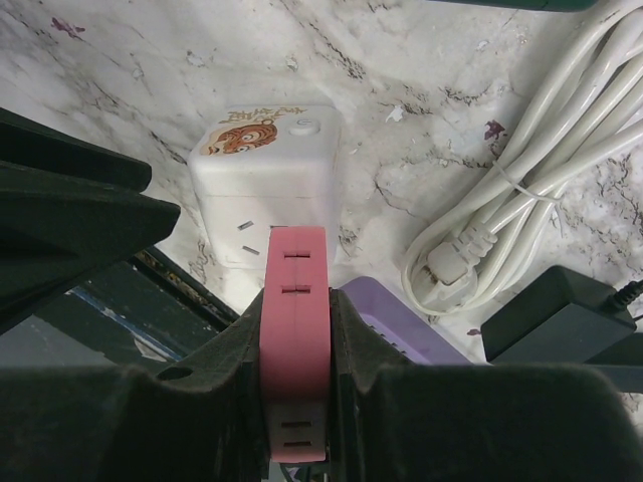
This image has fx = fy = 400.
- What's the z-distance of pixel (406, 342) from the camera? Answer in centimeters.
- Depth: 24.7 centimeters.
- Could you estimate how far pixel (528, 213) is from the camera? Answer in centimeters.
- Pixel (528, 213) sits about 18.8 centimeters away.
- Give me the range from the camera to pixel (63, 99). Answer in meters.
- It's 0.198 meters away.
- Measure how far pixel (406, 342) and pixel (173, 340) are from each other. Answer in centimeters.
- It comes to 20.0 centimeters.
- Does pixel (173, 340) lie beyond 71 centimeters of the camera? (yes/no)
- no
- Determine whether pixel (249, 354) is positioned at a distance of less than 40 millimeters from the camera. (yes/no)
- no
